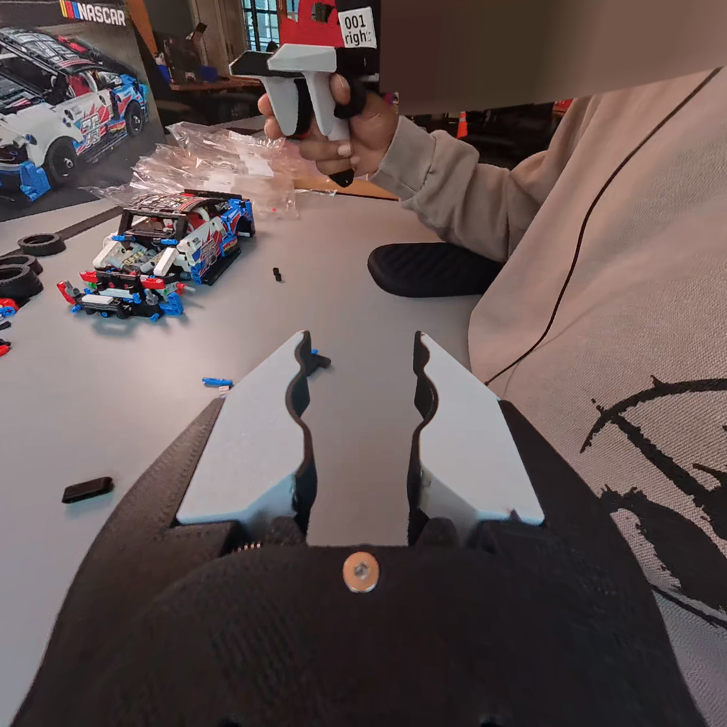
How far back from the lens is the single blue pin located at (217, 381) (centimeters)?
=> 25.4cm from the camera.
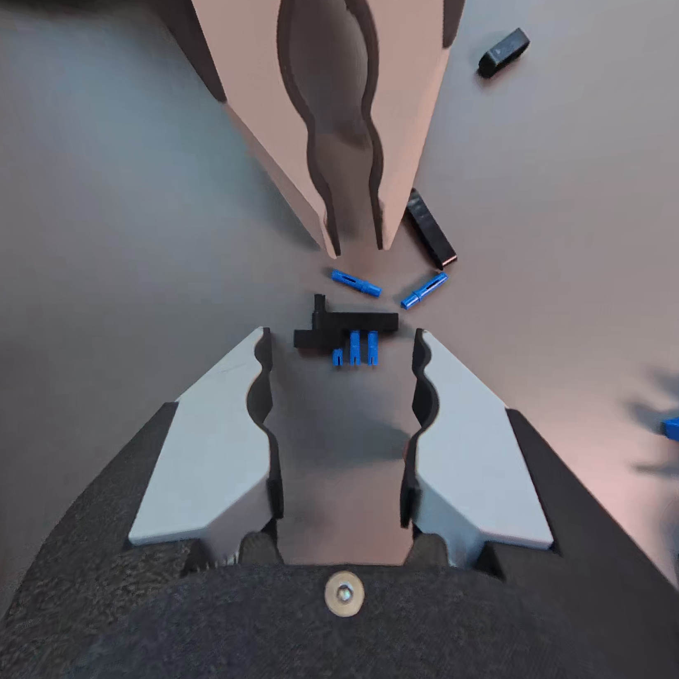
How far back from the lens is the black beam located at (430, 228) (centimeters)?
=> 15.3cm from the camera.
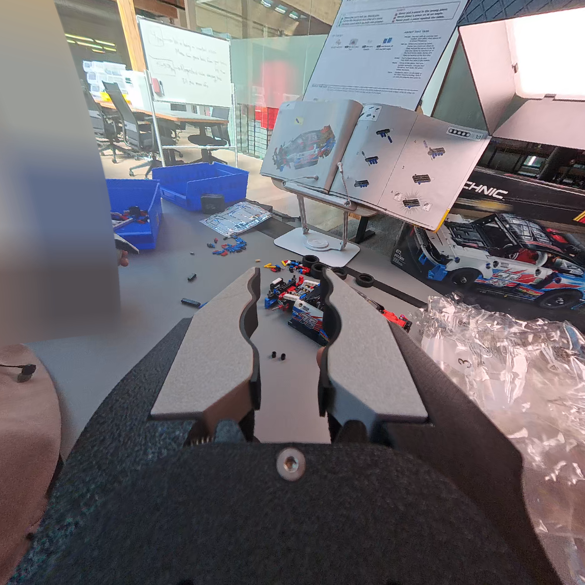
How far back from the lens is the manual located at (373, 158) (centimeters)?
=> 51.8cm from the camera.
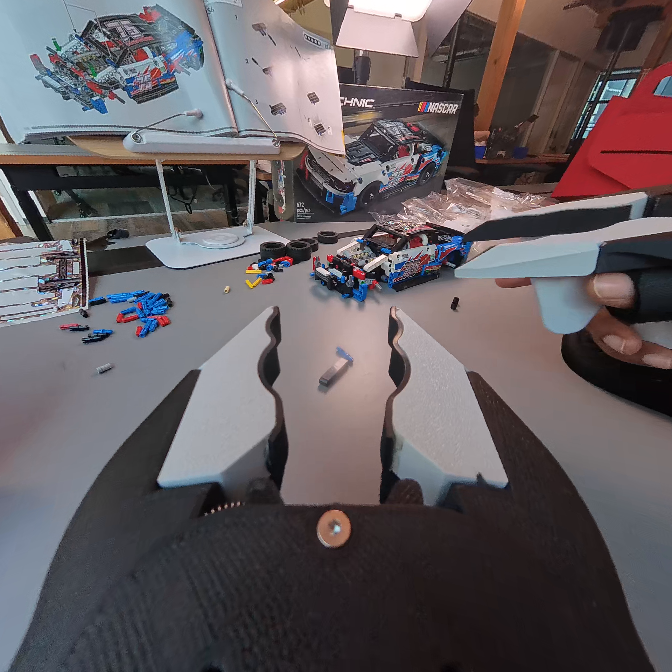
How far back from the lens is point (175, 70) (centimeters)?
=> 37.2cm from the camera.
